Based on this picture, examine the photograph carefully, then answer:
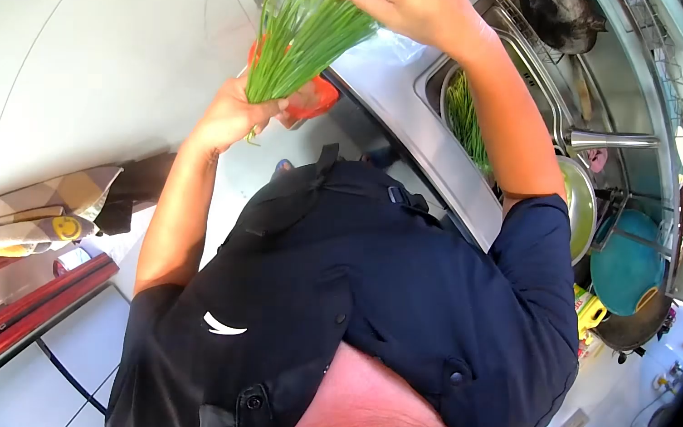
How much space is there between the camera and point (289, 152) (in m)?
1.327

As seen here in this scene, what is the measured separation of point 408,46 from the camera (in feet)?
1.302

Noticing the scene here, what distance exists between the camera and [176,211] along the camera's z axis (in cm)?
31.4

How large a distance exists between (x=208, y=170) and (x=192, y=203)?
0.050m

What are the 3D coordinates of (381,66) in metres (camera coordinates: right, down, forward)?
(0.098, -0.321, 0.555)

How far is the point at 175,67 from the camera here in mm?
532

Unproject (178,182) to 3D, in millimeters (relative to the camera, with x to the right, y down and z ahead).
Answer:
(-208, -36, 312)

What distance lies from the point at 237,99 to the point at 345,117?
3.231 feet

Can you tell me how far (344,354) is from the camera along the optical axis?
182mm

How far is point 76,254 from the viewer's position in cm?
118.0

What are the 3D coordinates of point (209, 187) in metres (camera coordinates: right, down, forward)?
(-0.182, -0.033, 0.353)

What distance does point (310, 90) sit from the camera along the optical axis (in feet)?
2.287

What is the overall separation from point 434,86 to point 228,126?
1.960 feet

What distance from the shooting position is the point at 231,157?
1.397m

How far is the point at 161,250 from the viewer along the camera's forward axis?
31.3 cm
